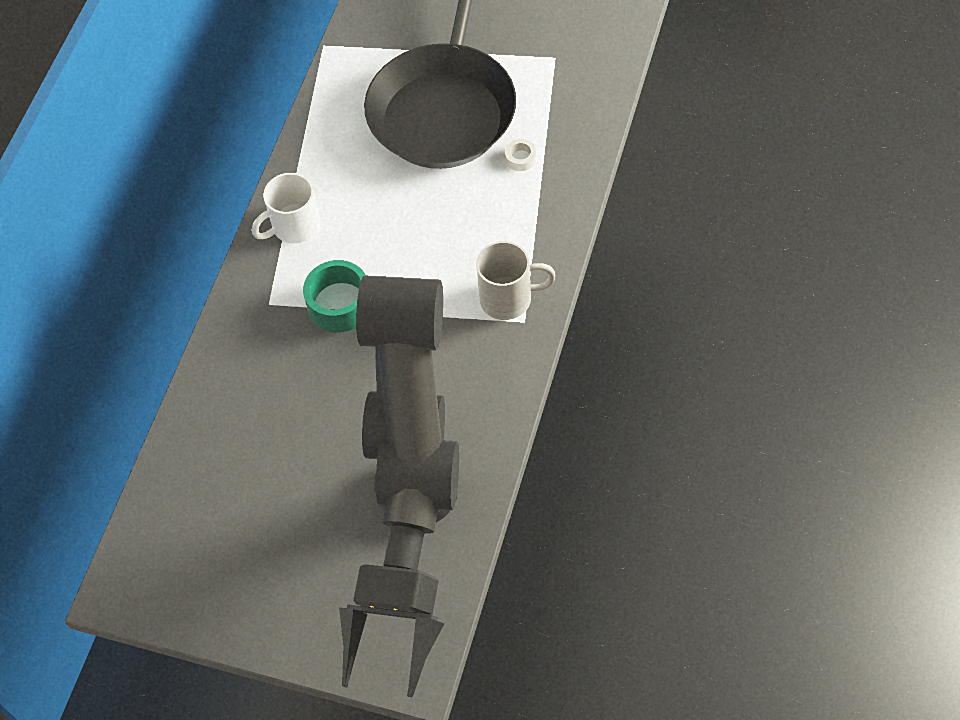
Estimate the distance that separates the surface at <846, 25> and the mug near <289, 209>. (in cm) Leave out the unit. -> 178
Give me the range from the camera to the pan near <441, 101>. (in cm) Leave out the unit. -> 250
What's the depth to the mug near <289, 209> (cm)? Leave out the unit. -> 241
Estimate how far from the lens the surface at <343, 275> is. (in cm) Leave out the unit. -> 232
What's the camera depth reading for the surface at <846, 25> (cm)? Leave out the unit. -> 365
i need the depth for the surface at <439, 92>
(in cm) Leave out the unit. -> 251
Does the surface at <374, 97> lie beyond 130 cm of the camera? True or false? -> true
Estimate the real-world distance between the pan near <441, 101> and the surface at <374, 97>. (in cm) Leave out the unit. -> 11
